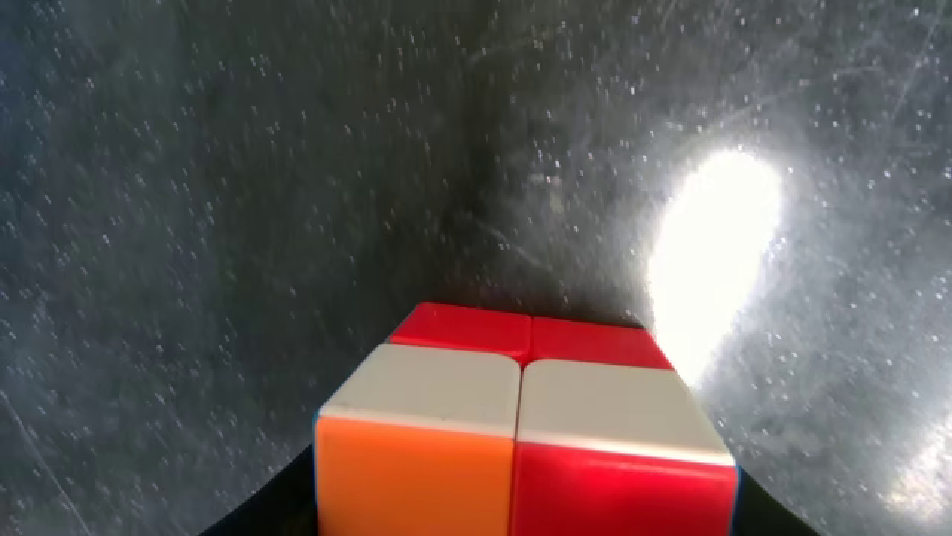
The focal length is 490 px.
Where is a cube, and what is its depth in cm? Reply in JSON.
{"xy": [521, 434], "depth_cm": 6.2}
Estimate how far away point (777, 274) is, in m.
0.100
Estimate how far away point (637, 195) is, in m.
0.101
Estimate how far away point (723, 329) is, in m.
0.103
